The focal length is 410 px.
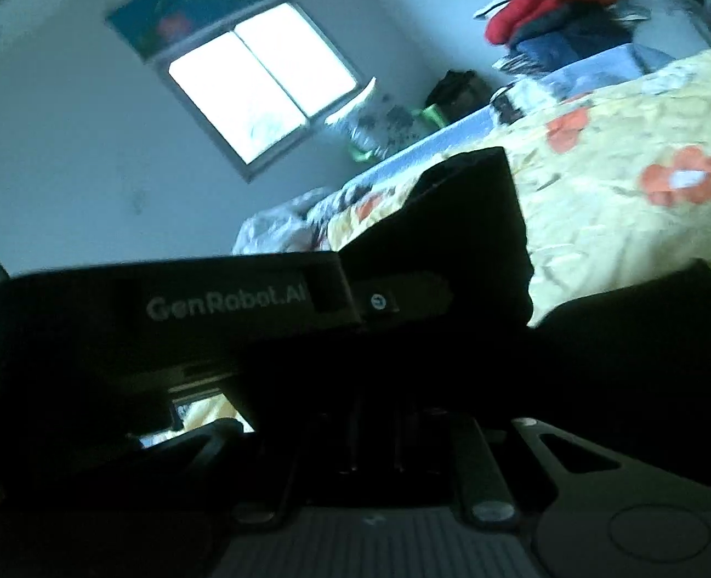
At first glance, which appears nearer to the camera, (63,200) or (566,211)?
(566,211)

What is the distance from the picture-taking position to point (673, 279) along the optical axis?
0.186 metres

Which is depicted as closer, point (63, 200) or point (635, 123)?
point (635, 123)

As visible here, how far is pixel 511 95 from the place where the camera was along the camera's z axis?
0.846 meters

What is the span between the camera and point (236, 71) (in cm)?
223.6

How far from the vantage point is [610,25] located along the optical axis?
3.975 feet

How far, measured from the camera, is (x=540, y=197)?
429mm

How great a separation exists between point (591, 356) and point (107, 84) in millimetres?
2558

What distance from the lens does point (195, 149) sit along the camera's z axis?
2.091 metres

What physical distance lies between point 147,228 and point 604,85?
2.068m

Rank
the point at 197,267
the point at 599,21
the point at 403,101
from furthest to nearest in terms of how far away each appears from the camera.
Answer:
1. the point at 403,101
2. the point at 599,21
3. the point at 197,267

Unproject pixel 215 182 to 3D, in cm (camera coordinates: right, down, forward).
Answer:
(-78.4, -59.1, 213.9)

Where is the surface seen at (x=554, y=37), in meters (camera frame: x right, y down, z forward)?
(0.813, -1.060, 1.322)

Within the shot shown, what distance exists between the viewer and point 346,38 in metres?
2.528

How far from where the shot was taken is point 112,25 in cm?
178.2

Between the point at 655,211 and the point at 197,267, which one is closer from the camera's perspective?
the point at 197,267

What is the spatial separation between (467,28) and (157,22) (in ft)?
6.599

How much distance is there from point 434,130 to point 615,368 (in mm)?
2325

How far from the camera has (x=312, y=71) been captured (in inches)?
96.74

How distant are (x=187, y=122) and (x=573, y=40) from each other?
78.94 inches

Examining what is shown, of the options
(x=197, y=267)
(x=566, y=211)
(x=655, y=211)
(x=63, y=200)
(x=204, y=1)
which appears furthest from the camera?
(x=204, y=1)

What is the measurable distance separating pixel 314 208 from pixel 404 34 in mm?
2117

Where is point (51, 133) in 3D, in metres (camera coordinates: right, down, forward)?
(-1.678, -0.857, 1.669)
